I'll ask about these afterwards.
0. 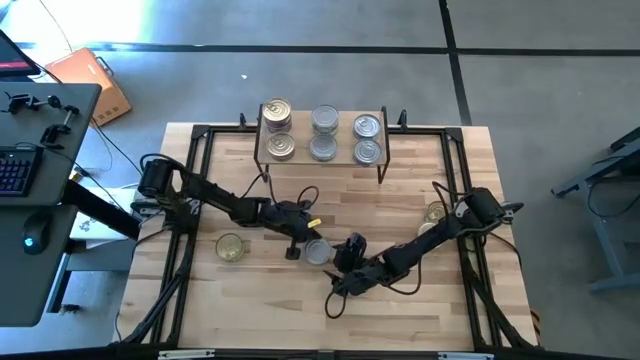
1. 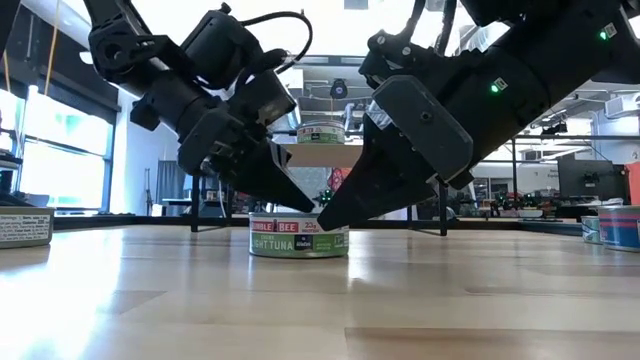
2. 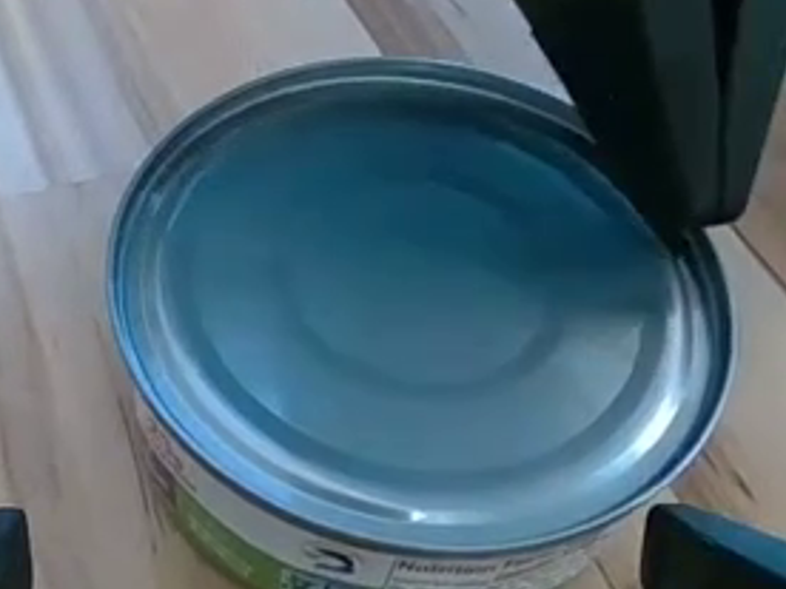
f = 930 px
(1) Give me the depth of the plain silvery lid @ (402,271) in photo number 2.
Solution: Approximately 4.8 inches
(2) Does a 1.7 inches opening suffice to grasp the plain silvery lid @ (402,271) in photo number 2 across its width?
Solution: No
